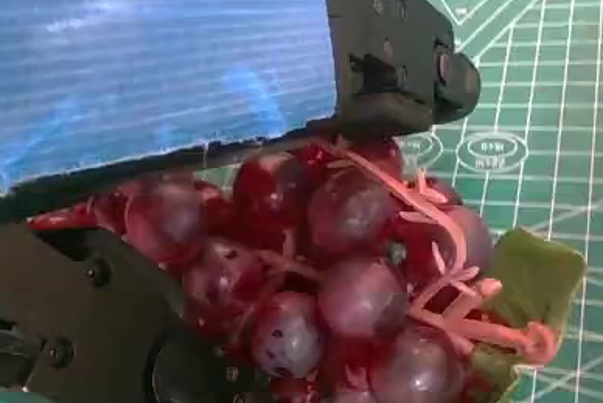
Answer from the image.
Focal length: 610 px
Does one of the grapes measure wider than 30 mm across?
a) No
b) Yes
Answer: a
